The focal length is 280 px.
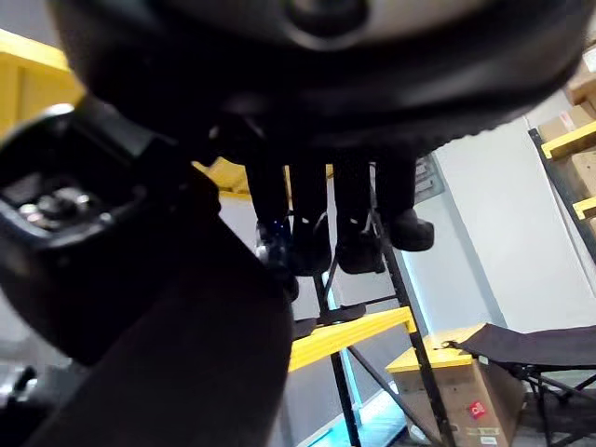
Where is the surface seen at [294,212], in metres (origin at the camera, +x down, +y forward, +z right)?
(-0.006, 0.110, -0.004)

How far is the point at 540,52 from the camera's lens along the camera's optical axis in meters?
0.045

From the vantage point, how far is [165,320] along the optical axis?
0.204 ft

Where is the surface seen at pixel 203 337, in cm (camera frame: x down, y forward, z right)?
(2.6, 6.6, -2.4)

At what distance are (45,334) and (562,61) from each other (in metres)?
0.108

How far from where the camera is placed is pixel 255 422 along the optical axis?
6.6 centimetres

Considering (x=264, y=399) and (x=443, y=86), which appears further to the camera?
(x=264, y=399)

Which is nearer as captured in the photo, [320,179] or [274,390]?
[274,390]

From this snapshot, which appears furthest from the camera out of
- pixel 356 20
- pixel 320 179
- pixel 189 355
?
pixel 320 179

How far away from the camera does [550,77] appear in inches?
1.97

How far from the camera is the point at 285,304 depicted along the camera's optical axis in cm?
8.2

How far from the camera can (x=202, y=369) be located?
0.216ft

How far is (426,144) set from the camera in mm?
65

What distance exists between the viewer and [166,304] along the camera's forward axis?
0.063 m

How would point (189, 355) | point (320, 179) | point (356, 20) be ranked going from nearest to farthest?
1. point (356, 20)
2. point (189, 355)
3. point (320, 179)

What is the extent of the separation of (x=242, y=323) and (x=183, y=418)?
0.076 feet

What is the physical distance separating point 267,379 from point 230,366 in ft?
0.034

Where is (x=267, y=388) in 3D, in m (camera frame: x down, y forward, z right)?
(0.041, 0.071, -0.009)

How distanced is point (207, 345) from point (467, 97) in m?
0.075

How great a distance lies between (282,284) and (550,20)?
83 mm

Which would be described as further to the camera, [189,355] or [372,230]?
[372,230]

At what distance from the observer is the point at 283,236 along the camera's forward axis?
108 millimetres
